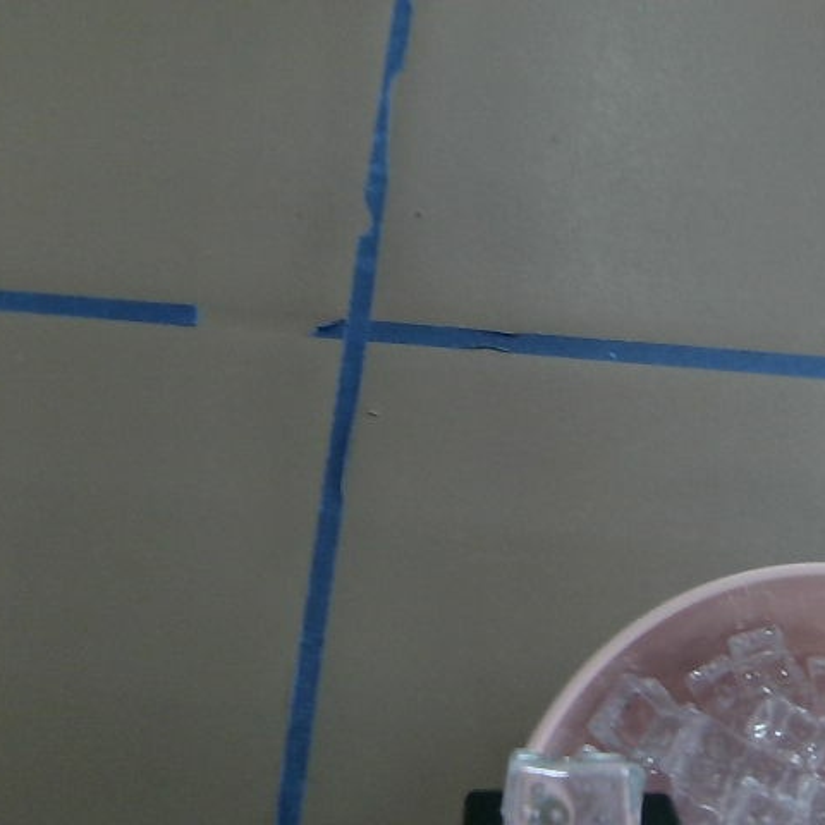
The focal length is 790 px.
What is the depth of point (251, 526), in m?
0.34
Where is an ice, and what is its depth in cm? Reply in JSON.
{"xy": [593, 789], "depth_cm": 14.8}
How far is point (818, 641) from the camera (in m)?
0.28
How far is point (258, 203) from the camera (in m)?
0.37
